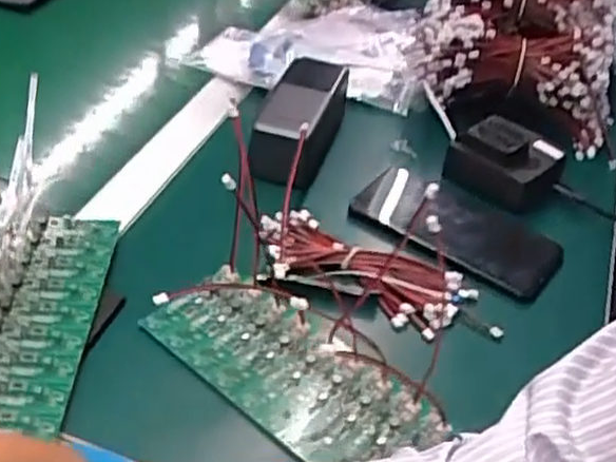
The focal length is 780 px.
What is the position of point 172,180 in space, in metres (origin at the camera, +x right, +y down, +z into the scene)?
(-0.110, -0.041, 0.633)

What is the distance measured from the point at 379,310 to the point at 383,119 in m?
0.255

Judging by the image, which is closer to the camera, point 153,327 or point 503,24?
point 153,327

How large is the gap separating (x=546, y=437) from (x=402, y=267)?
26.0 cm

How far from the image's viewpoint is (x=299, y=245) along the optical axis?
0.562 metres

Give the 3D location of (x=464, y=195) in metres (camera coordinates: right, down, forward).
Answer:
(0.125, -0.028, 0.629)

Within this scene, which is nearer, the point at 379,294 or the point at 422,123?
the point at 379,294

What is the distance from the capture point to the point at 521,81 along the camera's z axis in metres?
0.704

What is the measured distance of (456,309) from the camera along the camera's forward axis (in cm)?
53.5

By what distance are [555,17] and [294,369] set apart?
1.468ft

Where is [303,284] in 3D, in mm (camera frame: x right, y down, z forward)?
(-3, 37, 537)

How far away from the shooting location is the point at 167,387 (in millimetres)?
475

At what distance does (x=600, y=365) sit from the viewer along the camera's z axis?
12.31 inches

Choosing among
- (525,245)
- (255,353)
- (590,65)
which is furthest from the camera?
(590,65)

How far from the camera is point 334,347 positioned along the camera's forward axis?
494 millimetres

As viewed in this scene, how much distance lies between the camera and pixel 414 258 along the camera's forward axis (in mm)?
549

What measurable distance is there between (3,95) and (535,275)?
789 millimetres

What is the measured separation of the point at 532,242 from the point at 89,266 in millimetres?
323

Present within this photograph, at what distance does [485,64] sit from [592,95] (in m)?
0.100

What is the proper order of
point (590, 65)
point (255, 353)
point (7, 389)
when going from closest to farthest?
point (7, 389) → point (255, 353) → point (590, 65)

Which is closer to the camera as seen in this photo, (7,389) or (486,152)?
(7,389)

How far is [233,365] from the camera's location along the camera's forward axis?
0.480 meters

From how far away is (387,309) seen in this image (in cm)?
52.8
